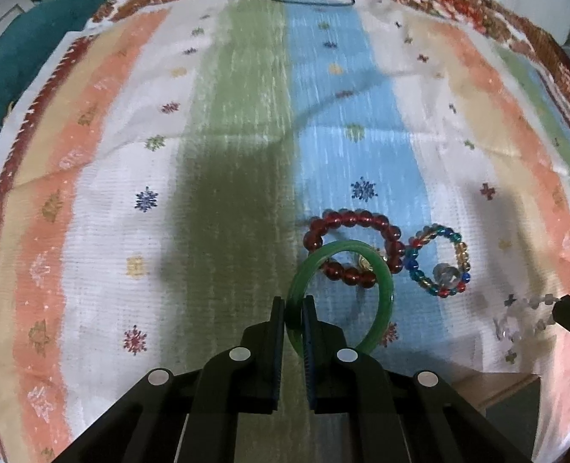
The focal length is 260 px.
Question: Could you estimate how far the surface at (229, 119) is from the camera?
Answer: 23.3cm

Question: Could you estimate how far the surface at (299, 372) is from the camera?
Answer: 15.8cm

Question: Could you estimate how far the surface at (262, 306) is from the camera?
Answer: 17.5cm

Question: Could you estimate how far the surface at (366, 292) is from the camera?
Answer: 18.2cm

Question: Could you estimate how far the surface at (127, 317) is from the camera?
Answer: 16.6cm

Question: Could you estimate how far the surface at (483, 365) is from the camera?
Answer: 15.7cm

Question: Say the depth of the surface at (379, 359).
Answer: 16.5cm

